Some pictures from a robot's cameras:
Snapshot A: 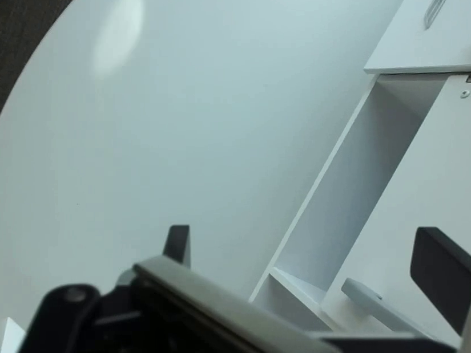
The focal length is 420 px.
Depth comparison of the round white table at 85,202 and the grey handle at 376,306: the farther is the round white table.
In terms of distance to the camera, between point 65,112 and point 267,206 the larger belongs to point 267,206.
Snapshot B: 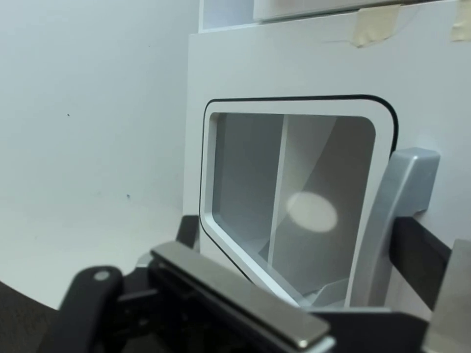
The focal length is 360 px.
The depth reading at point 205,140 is 35cm.
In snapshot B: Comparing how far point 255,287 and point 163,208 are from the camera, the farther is point 163,208.
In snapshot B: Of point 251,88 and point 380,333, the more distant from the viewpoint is point 251,88.
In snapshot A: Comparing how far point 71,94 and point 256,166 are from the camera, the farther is point 256,166.
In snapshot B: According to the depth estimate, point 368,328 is 8cm from the camera.
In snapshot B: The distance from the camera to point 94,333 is 8cm.
